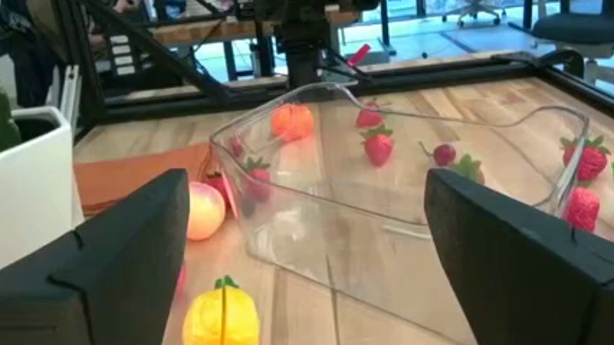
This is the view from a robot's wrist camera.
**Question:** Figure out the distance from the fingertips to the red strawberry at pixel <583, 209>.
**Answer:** 359 millimeters

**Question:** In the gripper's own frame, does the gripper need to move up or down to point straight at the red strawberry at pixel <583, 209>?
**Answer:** down

